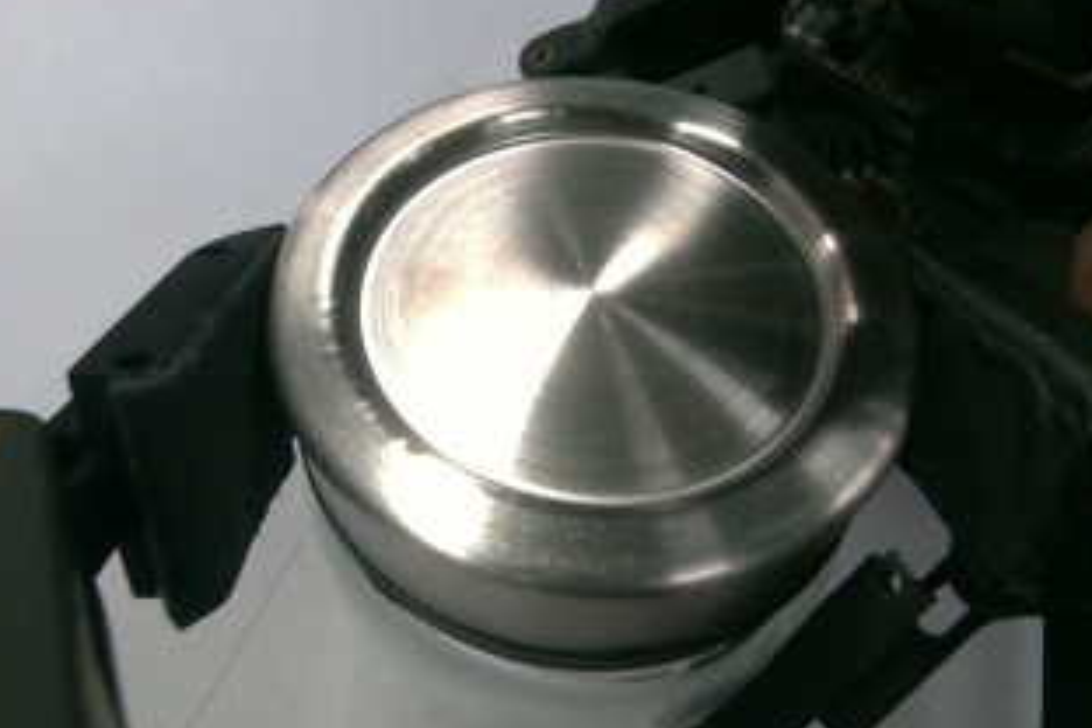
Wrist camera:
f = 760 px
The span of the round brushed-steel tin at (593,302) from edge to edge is 6.8 cm.
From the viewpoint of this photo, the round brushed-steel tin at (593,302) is 8.8 cm away.
